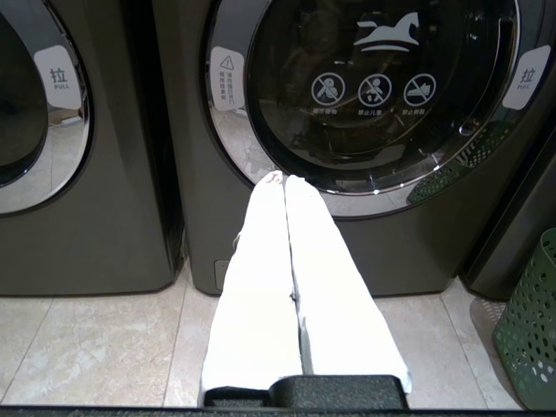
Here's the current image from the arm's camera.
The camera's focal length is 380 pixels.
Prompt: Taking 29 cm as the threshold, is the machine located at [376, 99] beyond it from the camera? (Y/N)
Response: Y

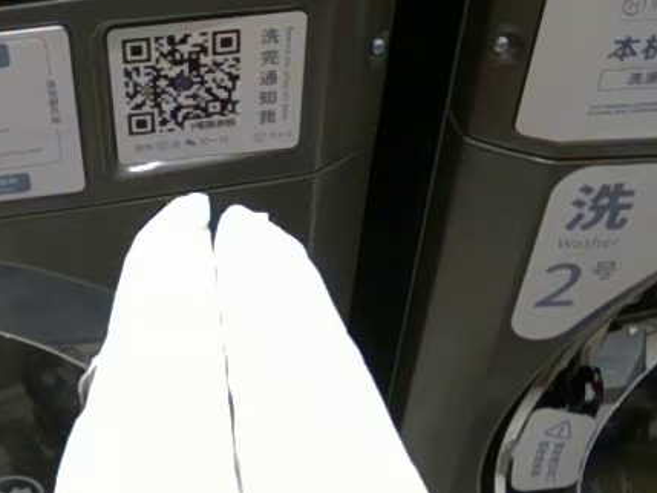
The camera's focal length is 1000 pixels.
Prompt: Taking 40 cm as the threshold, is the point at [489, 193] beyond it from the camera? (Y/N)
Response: Y

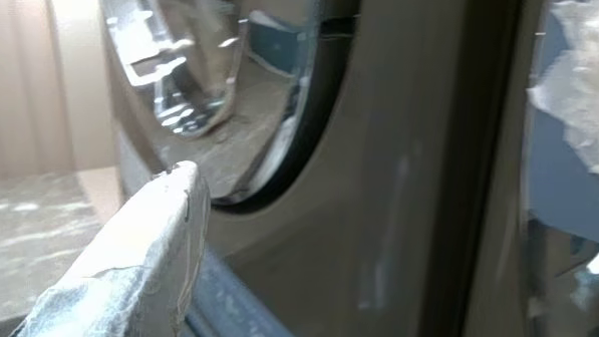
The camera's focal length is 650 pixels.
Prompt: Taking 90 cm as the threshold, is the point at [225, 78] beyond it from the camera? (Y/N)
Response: N

